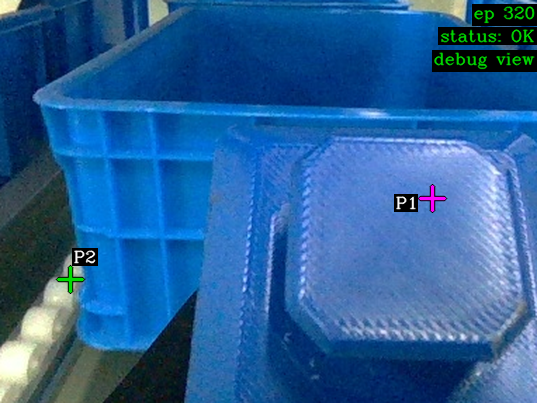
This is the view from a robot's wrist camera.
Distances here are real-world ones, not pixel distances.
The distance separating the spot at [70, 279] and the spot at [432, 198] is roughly 41.3 cm.
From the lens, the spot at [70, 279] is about 43.8 cm away.
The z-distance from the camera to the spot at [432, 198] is 6.3 cm.
